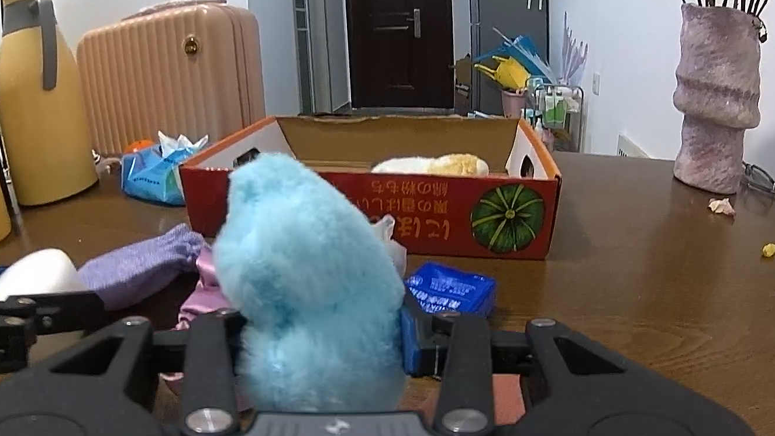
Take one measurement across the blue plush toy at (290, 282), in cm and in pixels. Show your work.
True size ≈ 4.6 cm
Endpoints: (218, 283), (403, 281)
Size in the image = √((403 - 218)² + (283 - 281)²) = 185 px
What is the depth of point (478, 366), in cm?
7.3
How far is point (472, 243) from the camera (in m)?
0.333
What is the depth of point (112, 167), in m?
0.660
